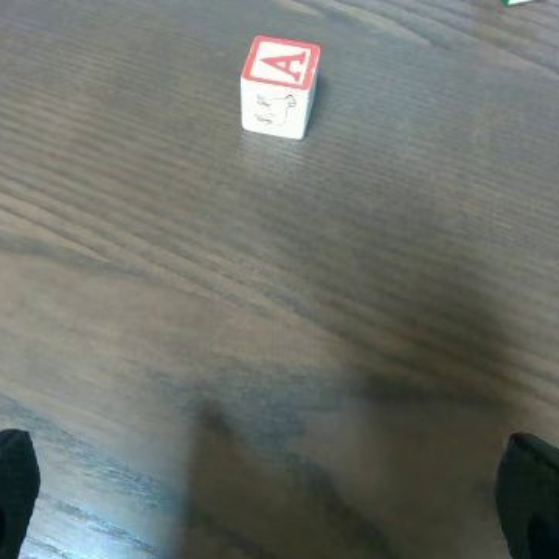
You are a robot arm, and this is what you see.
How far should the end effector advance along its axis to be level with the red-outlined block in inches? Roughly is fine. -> 7 in
